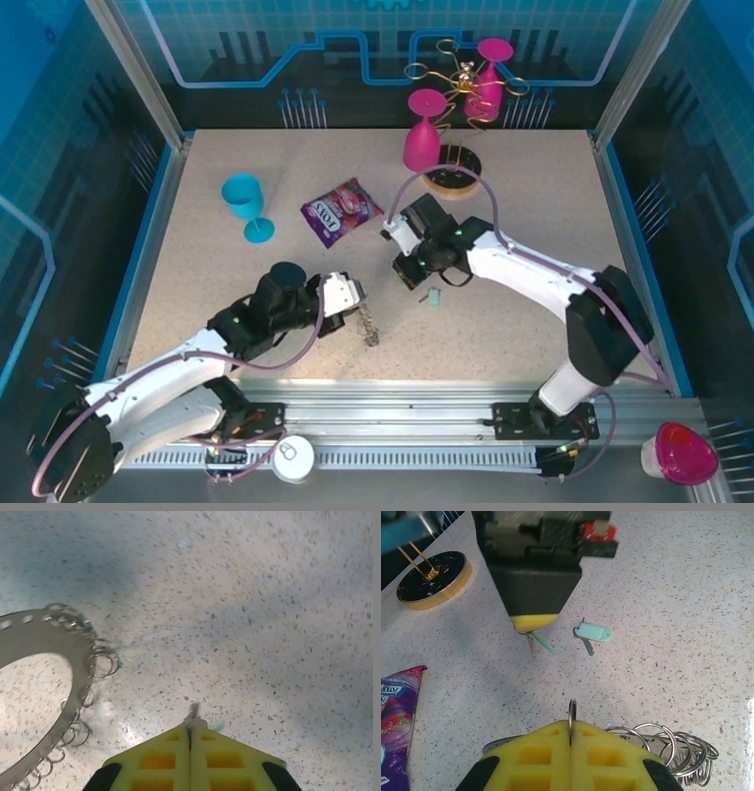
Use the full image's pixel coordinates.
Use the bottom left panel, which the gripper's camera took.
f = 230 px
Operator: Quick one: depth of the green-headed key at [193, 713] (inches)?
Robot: The depth is 7.7 in.
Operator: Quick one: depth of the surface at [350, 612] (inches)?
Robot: The depth is 7.2 in.
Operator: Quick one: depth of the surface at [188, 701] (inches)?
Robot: The depth is 7.8 in.
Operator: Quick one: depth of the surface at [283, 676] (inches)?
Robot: The depth is 7.4 in.
